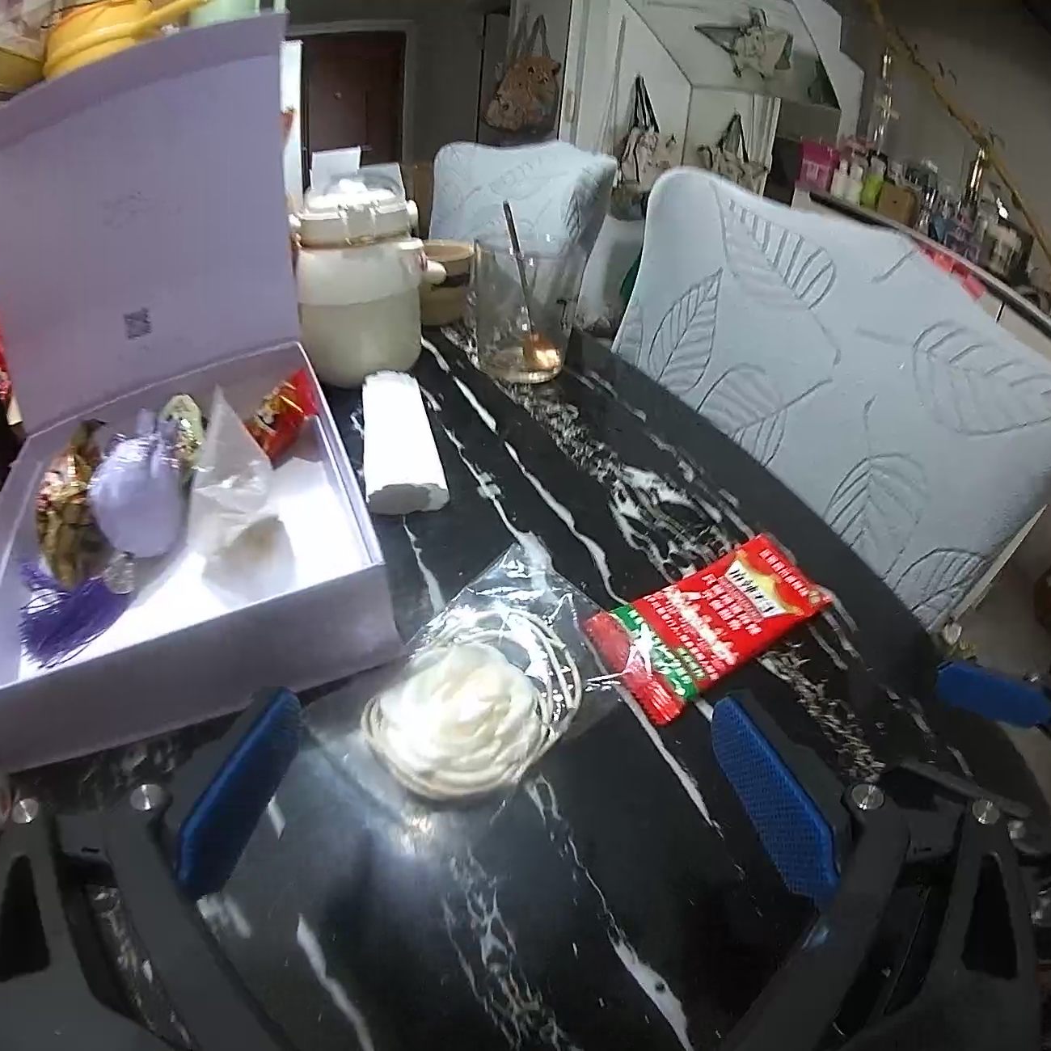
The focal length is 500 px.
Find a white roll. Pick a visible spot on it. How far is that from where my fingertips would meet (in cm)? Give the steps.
Where the fingertips would meet: at (501, 675), depth ≈ 13.1 cm
White roll: at (399, 445), depth ≈ 27.7 cm
Forward = object depth - fingertip depth = 27.7 - 13.1 = 14.6 cm
Right of the fingertips ≈ -5.9 cm
Down from the fingertips ≈ -9.2 cm
Distance = √(forward² + right² + down²) = √(14.6² + (-5.9)² + (-9.2)²) = 18.2 cm
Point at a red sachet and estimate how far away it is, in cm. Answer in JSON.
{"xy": [707, 622], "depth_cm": 21.6}
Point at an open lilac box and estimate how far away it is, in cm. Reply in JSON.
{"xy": [180, 647], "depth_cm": 14.4}
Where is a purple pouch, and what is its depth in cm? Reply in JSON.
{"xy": [137, 493], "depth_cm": 19.6}
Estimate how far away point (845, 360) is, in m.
0.306
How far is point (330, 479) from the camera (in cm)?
27.4
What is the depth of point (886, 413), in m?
0.282
